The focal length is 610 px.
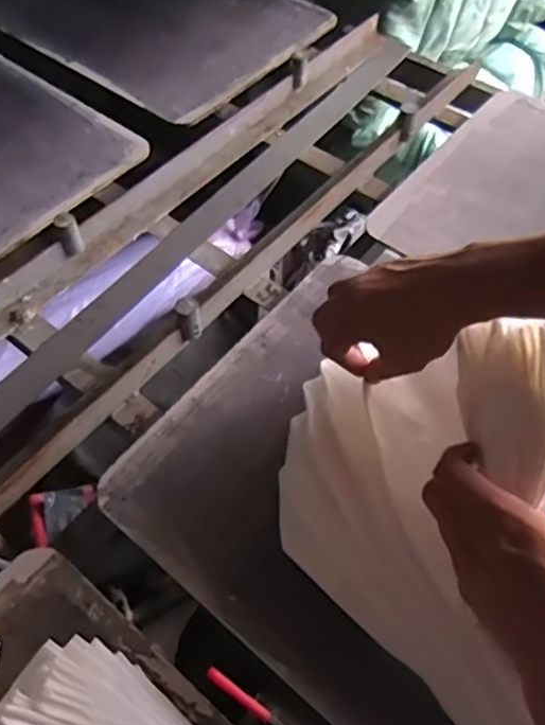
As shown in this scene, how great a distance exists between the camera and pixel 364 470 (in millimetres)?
520

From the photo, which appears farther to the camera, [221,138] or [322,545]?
[221,138]

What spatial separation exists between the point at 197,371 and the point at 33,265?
68.8cm

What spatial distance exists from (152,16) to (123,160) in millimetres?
375

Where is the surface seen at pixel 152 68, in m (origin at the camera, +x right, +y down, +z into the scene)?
(-0.190, -0.465, 0.939)

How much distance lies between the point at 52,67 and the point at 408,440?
32.90 inches

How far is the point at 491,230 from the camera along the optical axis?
0.781m

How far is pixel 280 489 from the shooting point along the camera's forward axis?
551mm

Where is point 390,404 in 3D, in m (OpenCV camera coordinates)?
(0.106, 0.037, 0.553)

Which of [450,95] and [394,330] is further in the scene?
[450,95]

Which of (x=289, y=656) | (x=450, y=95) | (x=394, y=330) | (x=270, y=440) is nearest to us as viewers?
(x=394, y=330)

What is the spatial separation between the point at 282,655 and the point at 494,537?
0.213 m

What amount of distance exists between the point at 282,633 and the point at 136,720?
142 millimetres

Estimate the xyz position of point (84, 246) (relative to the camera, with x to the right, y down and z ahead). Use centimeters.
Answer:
(-23.7, -14.6, 75.6)

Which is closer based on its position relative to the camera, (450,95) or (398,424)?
(398,424)

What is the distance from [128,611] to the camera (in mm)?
1021

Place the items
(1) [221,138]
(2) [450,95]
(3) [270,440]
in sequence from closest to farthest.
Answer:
(3) [270,440] → (1) [221,138] → (2) [450,95]

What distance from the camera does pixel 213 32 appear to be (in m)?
1.000

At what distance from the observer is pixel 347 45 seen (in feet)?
3.222

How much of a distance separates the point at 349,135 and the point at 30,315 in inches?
41.26

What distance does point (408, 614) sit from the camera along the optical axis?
49.0 centimetres

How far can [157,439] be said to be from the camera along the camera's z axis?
23.64 inches

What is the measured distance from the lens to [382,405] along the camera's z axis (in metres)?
0.542
